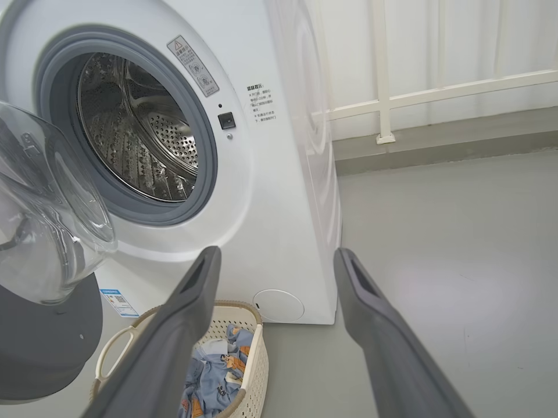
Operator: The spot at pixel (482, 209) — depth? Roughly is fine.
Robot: I'd say 81 centimeters.
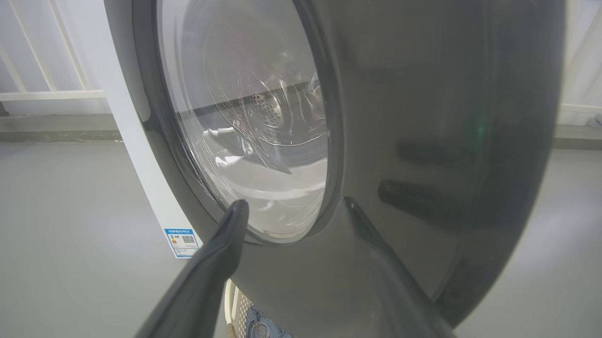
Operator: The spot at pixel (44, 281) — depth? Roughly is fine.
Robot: I'd say 55 centimeters.
